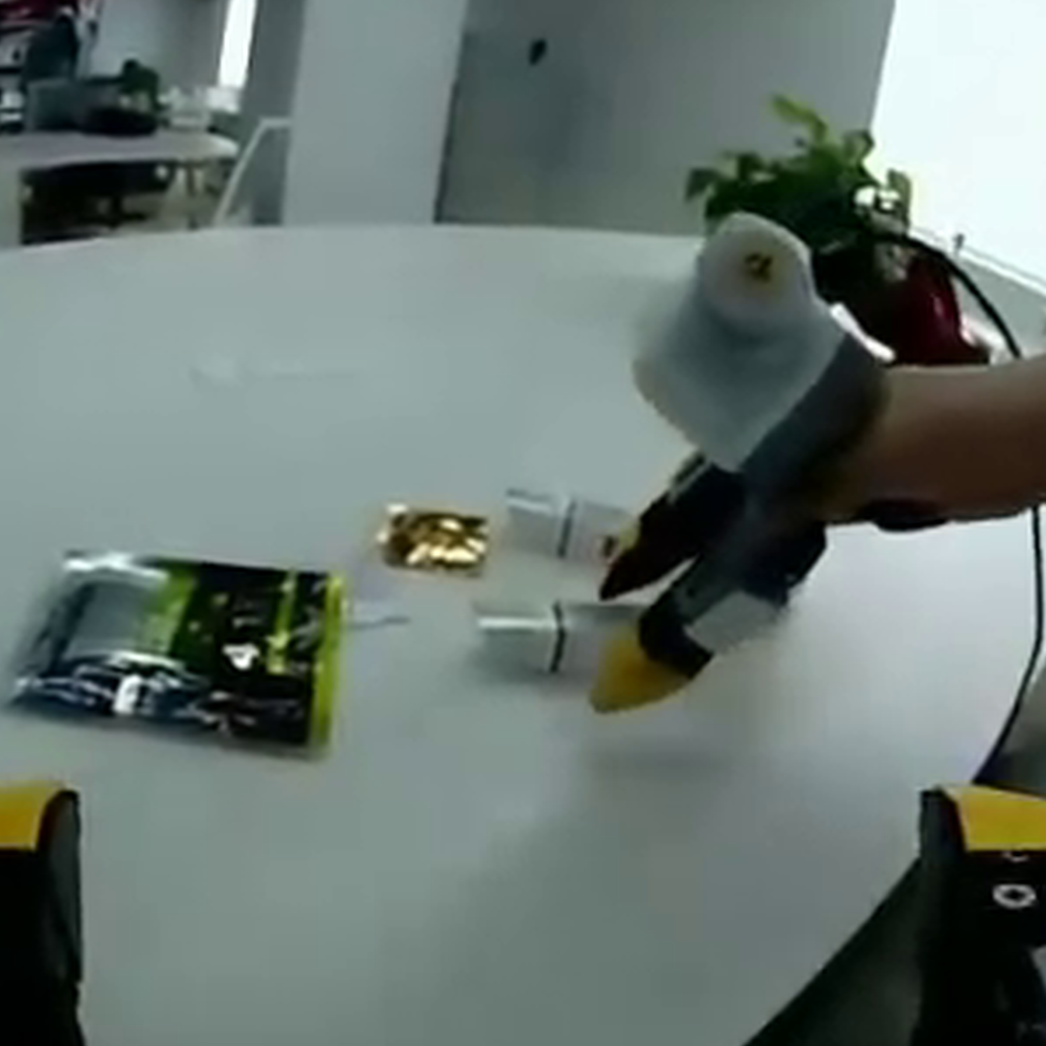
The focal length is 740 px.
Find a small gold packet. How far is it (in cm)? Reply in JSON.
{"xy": [421, 536], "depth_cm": 43.8}
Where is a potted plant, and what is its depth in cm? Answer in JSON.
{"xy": [848, 211], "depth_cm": 94.3}
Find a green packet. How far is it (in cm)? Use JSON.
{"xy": [173, 641], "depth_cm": 32.1}
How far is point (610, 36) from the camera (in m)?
2.923
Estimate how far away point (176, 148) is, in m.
2.306
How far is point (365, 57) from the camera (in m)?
2.617
